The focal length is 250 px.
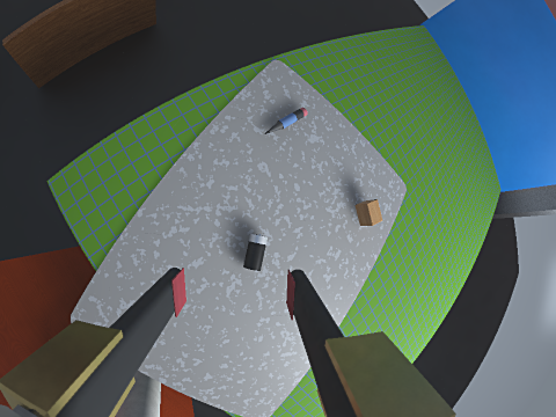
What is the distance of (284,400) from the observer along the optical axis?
36.6 centimetres

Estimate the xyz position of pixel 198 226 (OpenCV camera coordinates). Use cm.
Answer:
(-11.2, 2.6, 33.6)

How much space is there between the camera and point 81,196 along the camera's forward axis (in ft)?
0.89

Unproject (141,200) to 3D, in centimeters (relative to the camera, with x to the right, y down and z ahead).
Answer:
(-19.0, -1.1, 30.9)

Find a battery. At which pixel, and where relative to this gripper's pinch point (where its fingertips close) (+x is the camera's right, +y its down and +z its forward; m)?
[255,251], offset (-0.007, 0.015, 0.202)

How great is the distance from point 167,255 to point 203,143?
6.79 inches

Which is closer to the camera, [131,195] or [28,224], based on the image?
[131,195]

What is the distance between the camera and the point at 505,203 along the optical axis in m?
1.23

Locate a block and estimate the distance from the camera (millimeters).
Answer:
(368,212), 413 millimeters

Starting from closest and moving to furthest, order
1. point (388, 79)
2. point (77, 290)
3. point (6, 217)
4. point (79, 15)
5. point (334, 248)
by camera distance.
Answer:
point (334, 248) < point (388, 79) < point (77, 290) < point (79, 15) < point (6, 217)

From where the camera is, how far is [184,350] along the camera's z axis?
0.31 meters

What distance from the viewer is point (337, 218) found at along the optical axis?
0.43 metres

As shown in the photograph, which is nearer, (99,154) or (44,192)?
(99,154)

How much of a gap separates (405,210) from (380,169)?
115 millimetres

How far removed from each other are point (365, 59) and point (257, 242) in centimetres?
50.9

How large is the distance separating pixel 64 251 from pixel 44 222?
1.597 ft

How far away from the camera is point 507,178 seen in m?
0.78

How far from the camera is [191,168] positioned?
0.34 metres

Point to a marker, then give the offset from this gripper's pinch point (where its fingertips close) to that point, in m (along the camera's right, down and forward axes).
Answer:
[287,119], offset (0.042, -0.190, 0.248)

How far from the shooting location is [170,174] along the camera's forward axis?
12.81 inches
